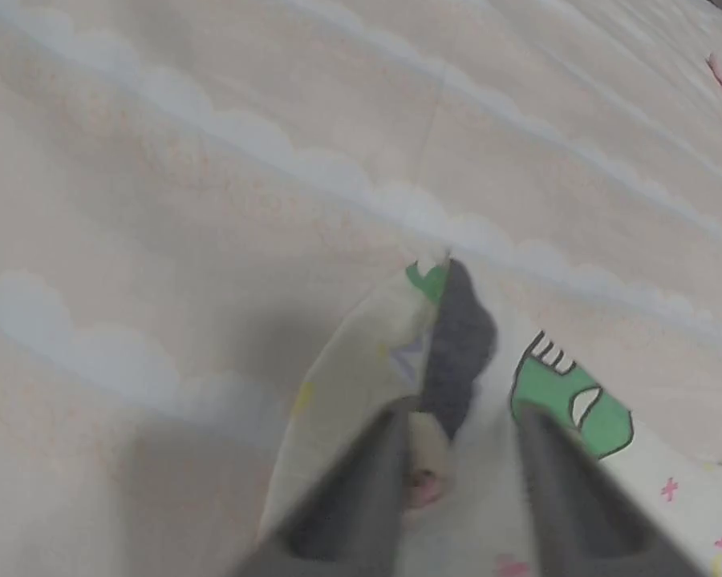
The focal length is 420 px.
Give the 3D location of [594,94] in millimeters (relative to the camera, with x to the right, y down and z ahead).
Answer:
(143, -117, 212)

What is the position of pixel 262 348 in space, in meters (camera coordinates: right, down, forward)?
(-0.025, 0.016, 0.110)

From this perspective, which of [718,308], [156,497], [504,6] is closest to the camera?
[156,497]

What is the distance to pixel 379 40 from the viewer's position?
0.162 metres

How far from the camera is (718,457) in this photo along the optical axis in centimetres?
14.5

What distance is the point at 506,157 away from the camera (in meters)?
0.163

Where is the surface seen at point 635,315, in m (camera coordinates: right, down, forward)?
(0.116, 0.017, 0.157)

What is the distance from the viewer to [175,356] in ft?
0.336

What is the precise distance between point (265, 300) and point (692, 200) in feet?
0.865

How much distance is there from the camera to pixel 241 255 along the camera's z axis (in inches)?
4.57

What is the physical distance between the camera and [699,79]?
0.326 metres

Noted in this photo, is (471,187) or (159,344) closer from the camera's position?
(159,344)

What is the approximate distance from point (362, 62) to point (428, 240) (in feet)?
0.263

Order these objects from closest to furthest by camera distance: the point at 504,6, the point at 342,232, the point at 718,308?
1. the point at 342,232
2. the point at 718,308
3. the point at 504,6

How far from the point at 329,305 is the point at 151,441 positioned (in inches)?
2.22

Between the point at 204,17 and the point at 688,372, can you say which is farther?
the point at 688,372

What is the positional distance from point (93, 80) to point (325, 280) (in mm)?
96

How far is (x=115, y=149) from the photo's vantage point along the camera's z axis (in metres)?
0.111

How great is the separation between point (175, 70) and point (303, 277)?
0.268 feet

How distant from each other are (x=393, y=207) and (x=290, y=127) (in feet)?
0.145

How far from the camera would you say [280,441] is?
0.104m

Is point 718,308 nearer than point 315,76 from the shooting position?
No

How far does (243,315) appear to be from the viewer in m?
0.111
